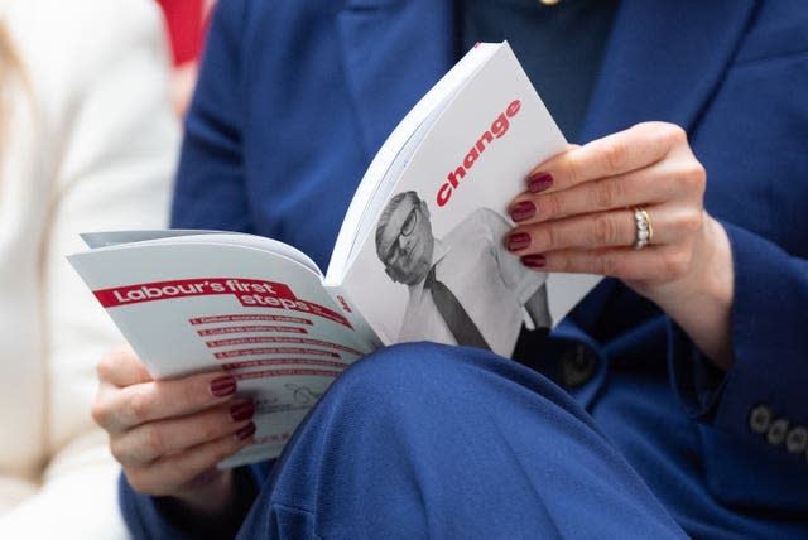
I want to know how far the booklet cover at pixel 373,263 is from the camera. 85.7 centimetres
